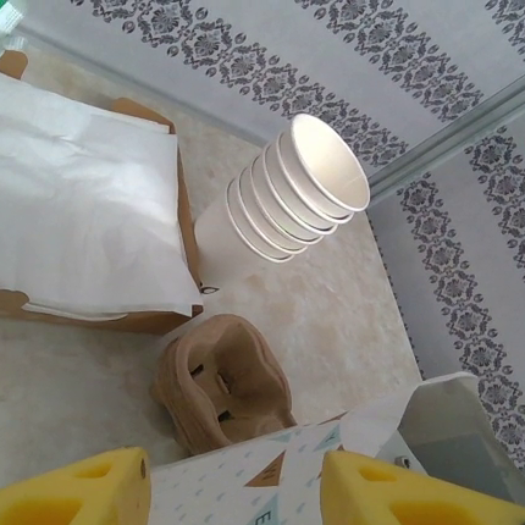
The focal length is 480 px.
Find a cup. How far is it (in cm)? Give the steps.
Location: (322, 149)
Edges: (287, 131), (365, 208)
Size in pixels = √((365 - 287)² + (208 - 131)²) = 110 px
Actual size ≈ 8.6 cm
Depth = focal length × actual size / size in pixels = 480 × 8.6 / 110 = 37.5 cm
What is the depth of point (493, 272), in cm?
75.2
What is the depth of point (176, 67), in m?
0.584
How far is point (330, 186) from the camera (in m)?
0.397
